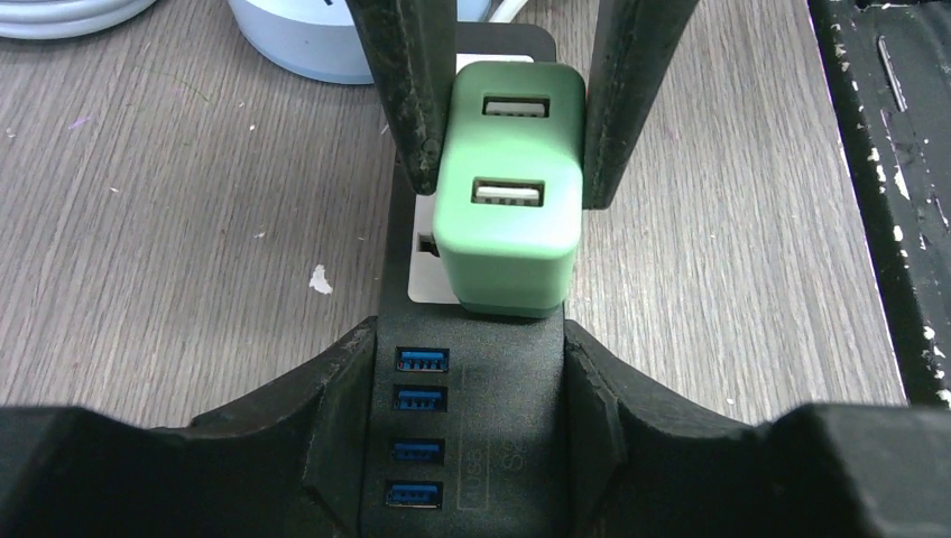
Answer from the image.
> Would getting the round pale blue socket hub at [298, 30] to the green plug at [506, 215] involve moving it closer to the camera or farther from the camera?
Closer.
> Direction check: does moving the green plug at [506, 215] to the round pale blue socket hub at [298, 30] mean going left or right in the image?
Left.
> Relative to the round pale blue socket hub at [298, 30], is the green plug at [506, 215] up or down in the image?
Down.
